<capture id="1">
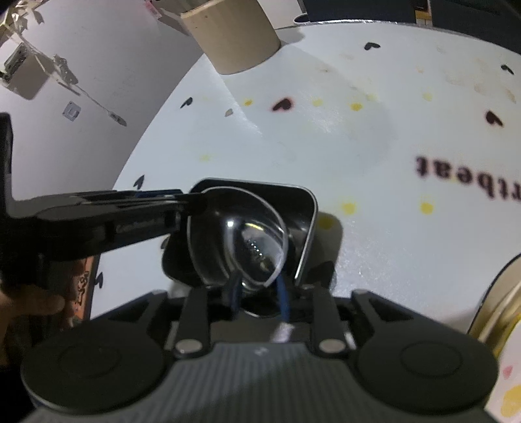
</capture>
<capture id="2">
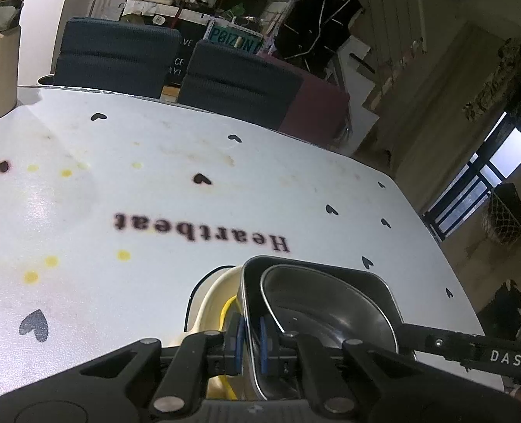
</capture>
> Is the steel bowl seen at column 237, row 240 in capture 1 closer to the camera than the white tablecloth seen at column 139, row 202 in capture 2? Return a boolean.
True
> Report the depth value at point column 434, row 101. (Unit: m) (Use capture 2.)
2.404 metres.
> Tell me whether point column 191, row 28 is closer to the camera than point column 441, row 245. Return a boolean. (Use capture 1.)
False
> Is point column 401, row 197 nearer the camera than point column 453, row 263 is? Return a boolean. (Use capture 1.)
False
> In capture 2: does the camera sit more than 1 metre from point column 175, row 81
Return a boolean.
True
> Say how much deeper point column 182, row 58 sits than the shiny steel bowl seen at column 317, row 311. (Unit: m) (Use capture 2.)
1.505 metres.
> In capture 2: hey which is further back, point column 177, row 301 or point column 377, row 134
Point column 377, row 134.
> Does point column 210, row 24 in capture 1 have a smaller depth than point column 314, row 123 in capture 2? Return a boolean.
True
